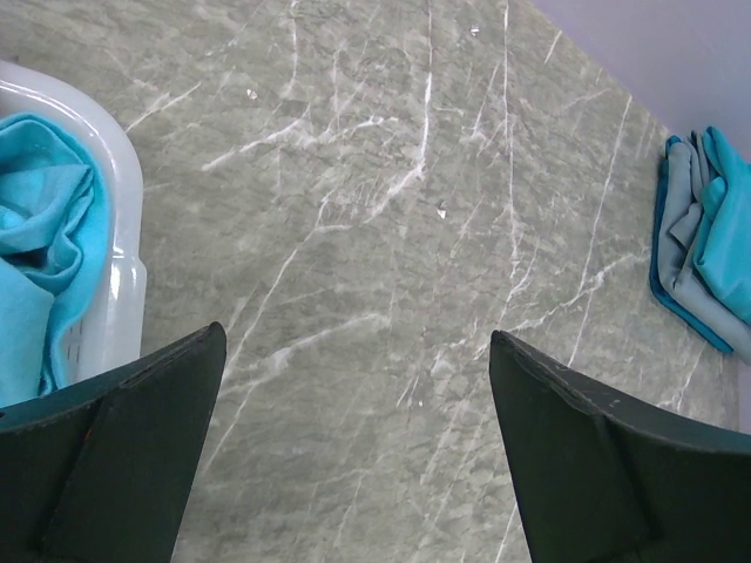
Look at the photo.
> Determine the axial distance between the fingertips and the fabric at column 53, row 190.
0.041 metres
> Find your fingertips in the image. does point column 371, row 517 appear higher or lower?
Lower
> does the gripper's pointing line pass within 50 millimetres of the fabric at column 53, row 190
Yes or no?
No
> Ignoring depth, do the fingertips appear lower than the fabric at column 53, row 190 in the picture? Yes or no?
Yes
